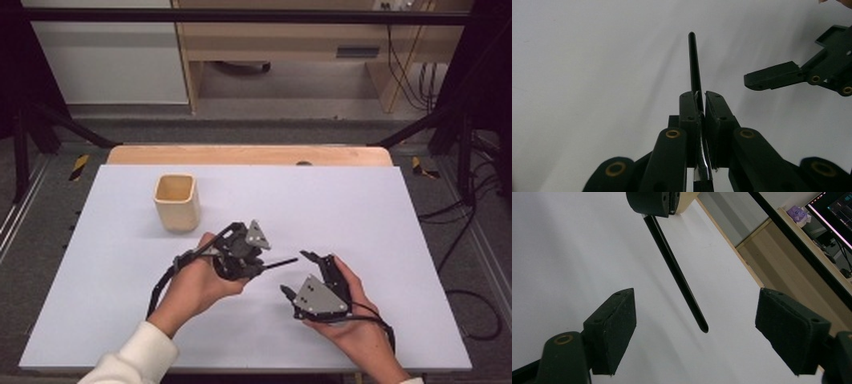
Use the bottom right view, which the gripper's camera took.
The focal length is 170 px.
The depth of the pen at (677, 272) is 0.13 meters.
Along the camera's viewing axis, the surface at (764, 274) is 1.40 meters out.
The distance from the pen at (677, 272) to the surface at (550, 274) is 0.10 meters.
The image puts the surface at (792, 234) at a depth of 0.95 meters.
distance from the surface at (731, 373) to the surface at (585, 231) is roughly 0.22 meters
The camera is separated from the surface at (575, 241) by 0.17 meters.
